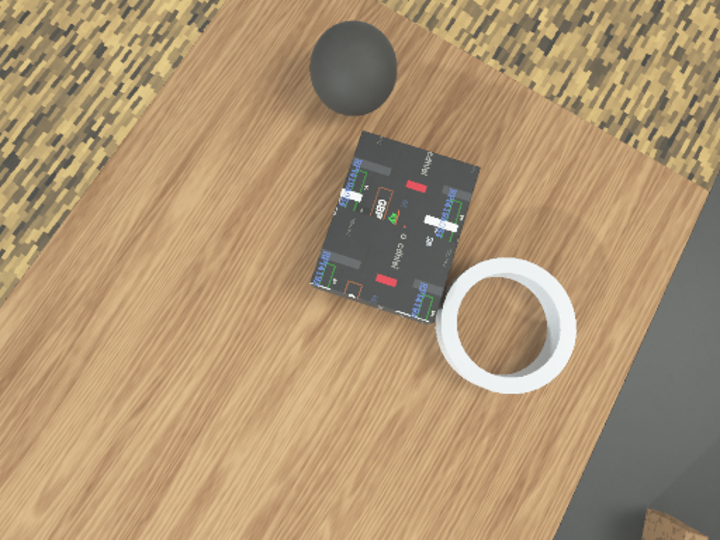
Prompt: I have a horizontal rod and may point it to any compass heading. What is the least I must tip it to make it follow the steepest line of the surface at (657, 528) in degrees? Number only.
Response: 90

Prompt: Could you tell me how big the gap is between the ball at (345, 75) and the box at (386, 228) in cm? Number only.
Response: 1.6

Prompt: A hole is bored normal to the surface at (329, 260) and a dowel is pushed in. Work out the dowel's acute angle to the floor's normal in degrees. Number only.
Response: 0

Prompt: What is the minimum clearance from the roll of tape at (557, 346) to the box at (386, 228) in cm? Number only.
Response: 0.5

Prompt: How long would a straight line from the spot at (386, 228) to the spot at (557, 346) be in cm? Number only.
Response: 15.1

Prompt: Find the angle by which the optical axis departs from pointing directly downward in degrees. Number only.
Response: 8

